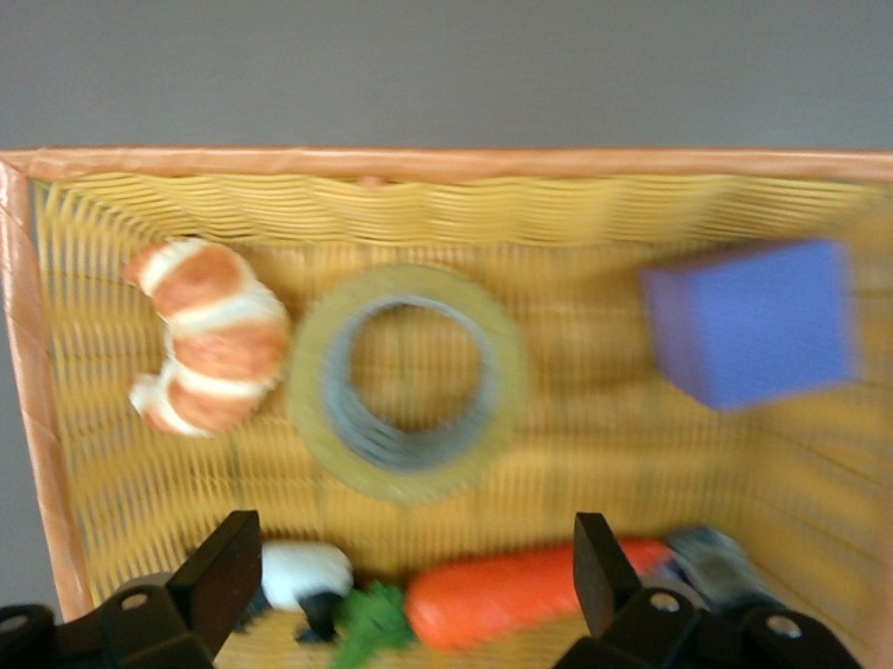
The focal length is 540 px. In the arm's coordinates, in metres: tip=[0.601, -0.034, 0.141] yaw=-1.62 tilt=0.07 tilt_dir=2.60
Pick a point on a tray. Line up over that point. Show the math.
Tray: at (27, 418)
Spot straight below the gripper: (439, 417)
Error right in the image ≈ -0.182 m
Error up in the image ≈ 0.020 m
Image right, in the arm's axes = (cos(yaw), sin(yaw)) = (cos(-1.62), sin(-1.62)) = (-0.049, -0.999)
Image up, in the arm's axes = (-sin(yaw), cos(yaw)) = (0.999, -0.049)
Move = error right × image right + error up × image up = -0.182 × (-0.049, -0.999) + 0.020 × (0.999, -0.049) = (0.029, 0.181) m
Goal = tip + move = (0.601, -0.034) + (0.029, 0.181) = (0.630, 0.147) m
Length of the move = √(0.029² + 0.181²) = 0.183 m
Lined up already (within 0.02 m)? 0.183 ≥ 0.02, so no
